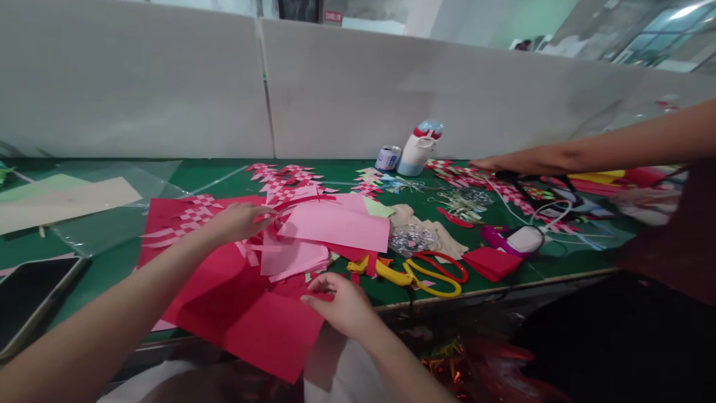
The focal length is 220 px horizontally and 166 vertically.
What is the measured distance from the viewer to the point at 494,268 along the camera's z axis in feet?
1.326

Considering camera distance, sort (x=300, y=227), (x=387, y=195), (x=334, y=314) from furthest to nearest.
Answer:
1. (x=387, y=195)
2. (x=300, y=227)
3. (x=334, y=314)

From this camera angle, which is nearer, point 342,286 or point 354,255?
point 342,286

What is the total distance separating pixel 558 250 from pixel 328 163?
0.643 m

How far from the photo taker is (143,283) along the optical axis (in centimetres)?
20.8

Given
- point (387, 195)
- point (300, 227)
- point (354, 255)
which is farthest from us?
point (387, 195)

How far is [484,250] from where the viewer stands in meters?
0.471

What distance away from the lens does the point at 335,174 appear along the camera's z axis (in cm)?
64.5

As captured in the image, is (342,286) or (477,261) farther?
(477,261)

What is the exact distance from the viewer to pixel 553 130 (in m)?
0.839

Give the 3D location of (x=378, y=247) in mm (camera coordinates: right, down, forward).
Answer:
(37, 112, 407)

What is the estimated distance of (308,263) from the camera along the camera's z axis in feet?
1.219

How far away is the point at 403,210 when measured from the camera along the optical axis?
1.804ft

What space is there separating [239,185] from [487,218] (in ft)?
2.075

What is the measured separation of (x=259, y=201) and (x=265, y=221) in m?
0.155

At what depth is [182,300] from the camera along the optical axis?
28.0 cm

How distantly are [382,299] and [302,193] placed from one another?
0.350m

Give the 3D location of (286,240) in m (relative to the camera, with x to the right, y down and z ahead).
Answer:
(-0.139, 0.099, 0.412)

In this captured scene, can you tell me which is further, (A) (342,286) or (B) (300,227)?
(B) (300,227)

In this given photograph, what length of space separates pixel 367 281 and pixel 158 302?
10.98 inches

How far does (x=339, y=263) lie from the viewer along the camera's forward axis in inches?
15.45

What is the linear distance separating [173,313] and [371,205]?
1.415ft

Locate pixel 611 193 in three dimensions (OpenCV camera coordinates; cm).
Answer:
(82.5, -3.2, 81.0)
